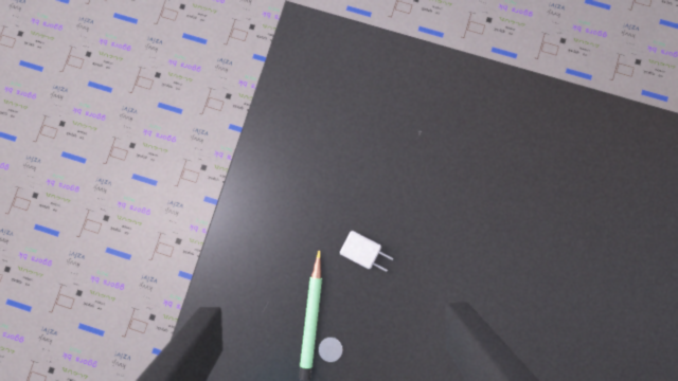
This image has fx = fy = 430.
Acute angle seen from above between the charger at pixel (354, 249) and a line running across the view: 27 deg
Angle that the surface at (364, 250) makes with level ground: 0 deg
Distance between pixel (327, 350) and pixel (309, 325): 3.3 cm
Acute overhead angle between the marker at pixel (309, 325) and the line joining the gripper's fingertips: 83 deg
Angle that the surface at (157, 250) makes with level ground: 0 deg
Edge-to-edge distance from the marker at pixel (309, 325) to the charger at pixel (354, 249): 2.0 cm
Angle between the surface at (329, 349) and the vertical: 90 deg
